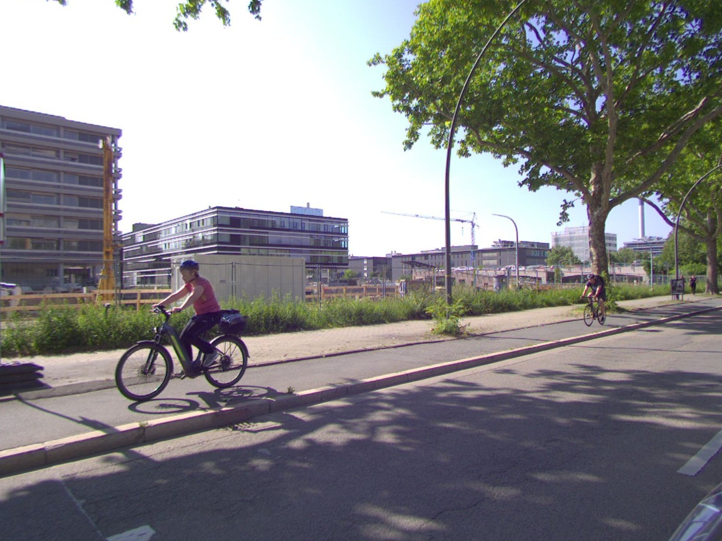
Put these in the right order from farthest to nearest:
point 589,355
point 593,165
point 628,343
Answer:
point 593,165 > point 628,343 > point 589,355

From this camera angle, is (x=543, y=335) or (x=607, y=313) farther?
(x=607, y=313)

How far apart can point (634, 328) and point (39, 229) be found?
83546mm

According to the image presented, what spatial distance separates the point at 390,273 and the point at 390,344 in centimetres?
896

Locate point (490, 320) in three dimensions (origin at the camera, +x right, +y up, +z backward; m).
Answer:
(4.45, -1.66, -16.81)

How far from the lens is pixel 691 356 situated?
9.90 m

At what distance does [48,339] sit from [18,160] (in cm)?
8198

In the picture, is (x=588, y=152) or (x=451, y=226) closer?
(x=451, y=226)

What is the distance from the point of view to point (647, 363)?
8989 mm

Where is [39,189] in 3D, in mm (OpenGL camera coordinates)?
(-51631, 12541, -73384)

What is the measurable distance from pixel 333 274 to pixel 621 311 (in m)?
12.7

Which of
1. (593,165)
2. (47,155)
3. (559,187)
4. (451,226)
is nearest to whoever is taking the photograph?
(451,226)

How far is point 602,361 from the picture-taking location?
30.8 feet

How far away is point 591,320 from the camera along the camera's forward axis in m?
17.5

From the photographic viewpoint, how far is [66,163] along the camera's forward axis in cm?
7610

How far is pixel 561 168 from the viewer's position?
2121 cm

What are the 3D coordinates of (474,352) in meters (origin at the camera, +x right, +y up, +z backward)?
(2.33, -1.63, -10.01)

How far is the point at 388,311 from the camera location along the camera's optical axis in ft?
53.7

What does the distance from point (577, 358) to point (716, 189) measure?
3320cm

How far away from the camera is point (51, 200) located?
249ft

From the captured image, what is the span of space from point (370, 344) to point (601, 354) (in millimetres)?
4820

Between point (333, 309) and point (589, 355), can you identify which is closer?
point (589, 355)

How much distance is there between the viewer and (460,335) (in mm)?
12870
